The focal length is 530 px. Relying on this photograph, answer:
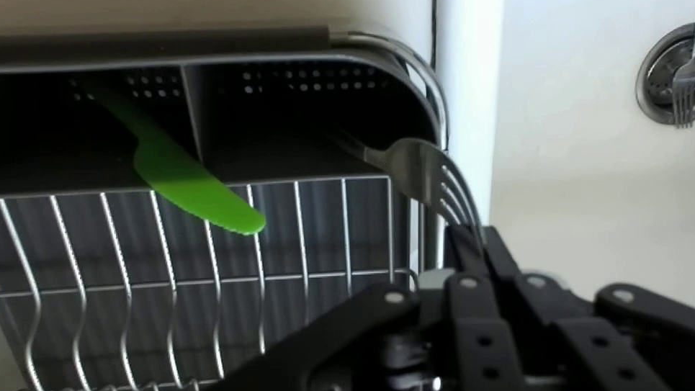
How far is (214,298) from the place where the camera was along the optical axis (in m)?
0.382

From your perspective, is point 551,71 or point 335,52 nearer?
point 335,52

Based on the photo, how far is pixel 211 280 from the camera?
14.72 inches

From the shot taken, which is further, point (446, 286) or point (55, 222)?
point (55, 222)

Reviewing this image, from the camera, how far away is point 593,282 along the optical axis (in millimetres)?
646

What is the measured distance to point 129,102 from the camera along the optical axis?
26.5 centimetres

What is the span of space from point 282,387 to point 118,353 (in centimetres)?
35.5

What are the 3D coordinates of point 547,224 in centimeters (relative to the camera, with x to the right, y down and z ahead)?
(23.7, 3.4, 61.3)

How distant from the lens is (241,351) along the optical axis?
0.399 meters

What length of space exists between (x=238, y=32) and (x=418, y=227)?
0.552 ft

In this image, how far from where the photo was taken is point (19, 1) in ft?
1.124

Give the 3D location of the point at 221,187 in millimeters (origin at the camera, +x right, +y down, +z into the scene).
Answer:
(-52, -3, 224)

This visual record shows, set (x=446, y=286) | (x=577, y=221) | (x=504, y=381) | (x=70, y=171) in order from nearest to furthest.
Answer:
(x=504, y=381) → (x=446, y=286) → (x=70, y=171) → (x=577, y=221)

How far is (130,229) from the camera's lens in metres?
0.360

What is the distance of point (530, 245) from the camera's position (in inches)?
24.51

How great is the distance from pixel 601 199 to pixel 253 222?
1.685 ft

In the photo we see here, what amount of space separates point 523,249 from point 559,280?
525mm

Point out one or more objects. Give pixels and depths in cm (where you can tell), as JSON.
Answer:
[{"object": "green knife", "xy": [190, 179], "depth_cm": 22.7}, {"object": "metal fork", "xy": [412, 168]}]
